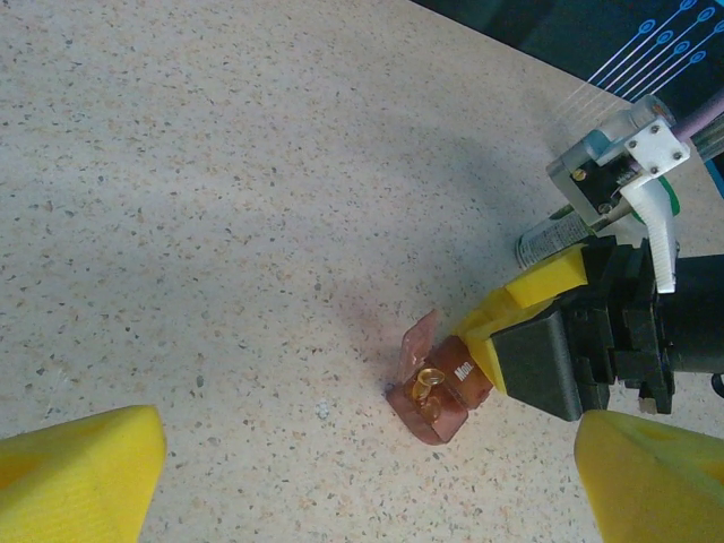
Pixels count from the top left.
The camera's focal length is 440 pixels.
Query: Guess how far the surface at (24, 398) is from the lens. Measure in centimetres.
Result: approximately 17.8 centimeters
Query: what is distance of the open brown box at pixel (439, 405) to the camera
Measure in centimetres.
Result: approximately 24.2 centimeters
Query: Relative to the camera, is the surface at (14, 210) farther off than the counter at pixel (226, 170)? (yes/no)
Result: no
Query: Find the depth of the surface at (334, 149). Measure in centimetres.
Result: approximately 31.8 centimeters
